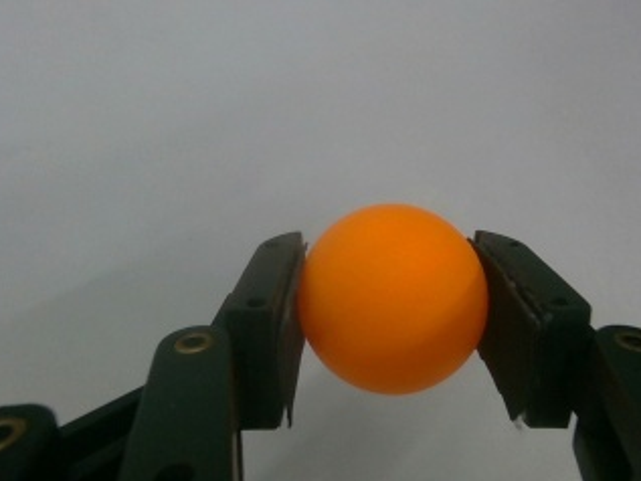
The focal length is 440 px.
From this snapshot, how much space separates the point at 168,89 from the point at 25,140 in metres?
0.064

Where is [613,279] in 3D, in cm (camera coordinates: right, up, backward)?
(14.5, -1.9, -20.7)

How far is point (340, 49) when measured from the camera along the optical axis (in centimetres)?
25.3

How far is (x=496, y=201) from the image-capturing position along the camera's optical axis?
21.8cm

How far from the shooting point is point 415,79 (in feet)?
0.830

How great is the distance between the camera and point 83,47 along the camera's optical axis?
21.7 centimetres

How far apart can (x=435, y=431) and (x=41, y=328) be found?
0.141 meters

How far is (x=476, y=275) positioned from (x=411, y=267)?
0.016 metres

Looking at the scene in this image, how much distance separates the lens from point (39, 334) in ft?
0.494

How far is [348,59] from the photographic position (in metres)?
0.251

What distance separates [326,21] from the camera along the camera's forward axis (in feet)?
0.867

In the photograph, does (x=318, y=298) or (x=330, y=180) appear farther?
(x=330, y=180)

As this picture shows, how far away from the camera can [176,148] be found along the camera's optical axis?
0.198m

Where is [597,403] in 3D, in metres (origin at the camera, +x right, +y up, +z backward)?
(0.041, -0.024, -0.063)

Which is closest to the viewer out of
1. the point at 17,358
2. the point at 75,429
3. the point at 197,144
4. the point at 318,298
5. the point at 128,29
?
the point at 75,429

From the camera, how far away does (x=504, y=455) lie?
158 mm

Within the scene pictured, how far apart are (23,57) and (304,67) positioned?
13.1 centimetres

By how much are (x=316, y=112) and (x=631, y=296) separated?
0.181 metres

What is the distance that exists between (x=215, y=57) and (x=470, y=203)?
151 millimetres

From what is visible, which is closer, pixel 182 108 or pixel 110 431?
pixel 110 431

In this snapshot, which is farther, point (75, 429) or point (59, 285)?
point (59, 285)

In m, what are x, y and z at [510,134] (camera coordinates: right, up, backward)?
(0.110, 0.061, -0.246)

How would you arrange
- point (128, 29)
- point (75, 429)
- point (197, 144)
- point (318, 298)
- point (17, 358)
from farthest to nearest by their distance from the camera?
point (128, 29) → point (197, 144) → point (17, 358) → point (318, 298) → point (75, 429)
